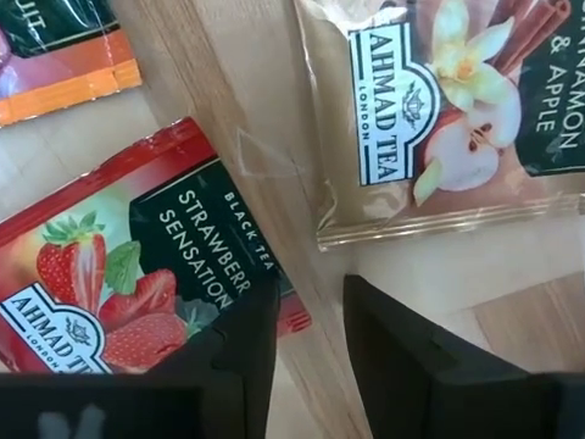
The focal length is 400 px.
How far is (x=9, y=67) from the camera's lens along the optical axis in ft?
0.263

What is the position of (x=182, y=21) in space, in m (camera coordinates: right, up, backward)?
(-0.023, 0.041, -0.081)

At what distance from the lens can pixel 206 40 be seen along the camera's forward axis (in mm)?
82

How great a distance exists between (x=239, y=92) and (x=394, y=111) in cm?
3.4

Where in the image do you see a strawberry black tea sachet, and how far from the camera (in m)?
[111,293], 0.095 m

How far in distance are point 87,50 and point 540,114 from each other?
0.326 feet

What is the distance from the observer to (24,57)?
80 mm

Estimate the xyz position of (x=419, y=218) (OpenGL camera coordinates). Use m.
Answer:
(0.031, 0.000, -0.099)

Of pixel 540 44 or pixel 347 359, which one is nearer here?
pixel 540 44

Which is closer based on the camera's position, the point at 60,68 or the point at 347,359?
the point at 60,68

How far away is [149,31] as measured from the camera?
0.081 metres

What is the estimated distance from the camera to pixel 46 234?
3.48 inches

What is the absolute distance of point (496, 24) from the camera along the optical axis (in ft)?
0.273

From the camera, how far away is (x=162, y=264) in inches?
3.75

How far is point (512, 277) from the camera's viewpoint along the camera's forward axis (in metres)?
0.110

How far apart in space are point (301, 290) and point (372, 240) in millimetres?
23

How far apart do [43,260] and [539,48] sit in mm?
119

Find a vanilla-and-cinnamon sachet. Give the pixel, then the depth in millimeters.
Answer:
[464,110], 89 millimeters
